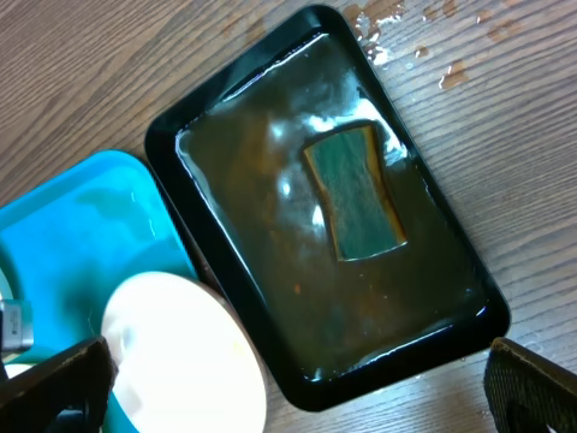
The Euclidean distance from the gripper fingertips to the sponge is 23.2 cm.
